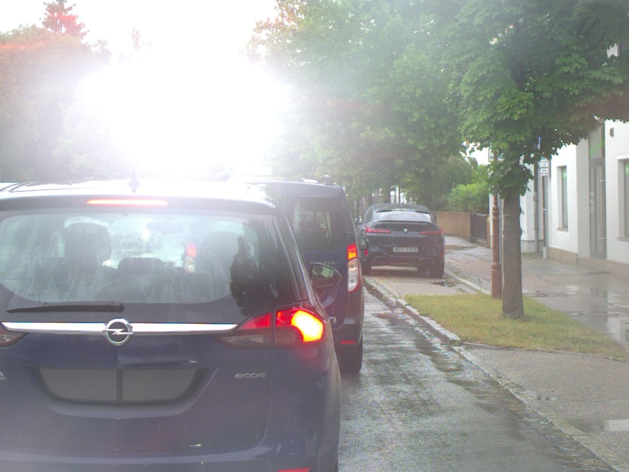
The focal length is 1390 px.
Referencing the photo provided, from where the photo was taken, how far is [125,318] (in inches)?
210

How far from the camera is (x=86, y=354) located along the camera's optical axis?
5.34 metres

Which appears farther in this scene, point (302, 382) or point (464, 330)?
point (464, 330)

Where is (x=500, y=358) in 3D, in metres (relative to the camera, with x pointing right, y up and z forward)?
(1.89, -1.24, 14.19)

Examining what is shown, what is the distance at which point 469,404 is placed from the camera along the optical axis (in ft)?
36.9

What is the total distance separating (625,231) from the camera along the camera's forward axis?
95.4 feet

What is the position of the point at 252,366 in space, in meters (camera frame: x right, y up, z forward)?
(-0.24, -0.51, 5.45)

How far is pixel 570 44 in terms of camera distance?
16.3 metres

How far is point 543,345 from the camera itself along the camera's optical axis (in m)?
15.2

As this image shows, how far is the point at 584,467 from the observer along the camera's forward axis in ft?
27.5

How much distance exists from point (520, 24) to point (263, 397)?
12710 millimetres

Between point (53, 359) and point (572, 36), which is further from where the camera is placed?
point (572, 36)

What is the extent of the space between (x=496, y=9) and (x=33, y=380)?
11544mm

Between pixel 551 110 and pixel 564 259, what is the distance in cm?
2018

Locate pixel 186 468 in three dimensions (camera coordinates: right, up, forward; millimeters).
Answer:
(-489, -884, 5309)

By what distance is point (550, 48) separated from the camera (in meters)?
16.3

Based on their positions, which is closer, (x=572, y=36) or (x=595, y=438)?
(x=595, y=438)

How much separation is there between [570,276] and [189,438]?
81.1 ft

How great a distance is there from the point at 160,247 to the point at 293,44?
41.7 meters

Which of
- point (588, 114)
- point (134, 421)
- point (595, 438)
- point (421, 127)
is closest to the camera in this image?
point (134, 421)

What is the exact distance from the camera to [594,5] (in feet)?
59.7

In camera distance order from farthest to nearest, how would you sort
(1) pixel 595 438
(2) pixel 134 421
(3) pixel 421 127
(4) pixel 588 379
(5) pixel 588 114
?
(3) pixel 421 127 > (5) pixel 588 114 > (4) pixel 588 379 > (1) pixel 595 438 > (2) pixel 134 421

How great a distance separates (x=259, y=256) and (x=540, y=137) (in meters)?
11.2
